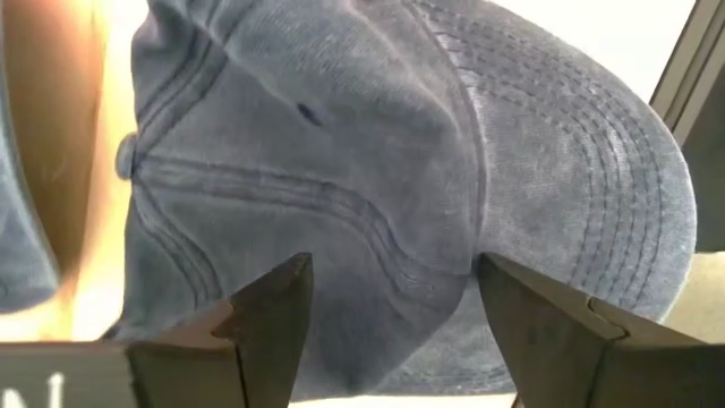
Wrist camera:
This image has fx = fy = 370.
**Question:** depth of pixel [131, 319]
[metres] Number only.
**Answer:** 0.132

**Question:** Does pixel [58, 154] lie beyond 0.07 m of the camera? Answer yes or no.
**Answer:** Yes.

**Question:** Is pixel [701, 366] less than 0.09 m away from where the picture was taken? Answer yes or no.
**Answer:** Yes.

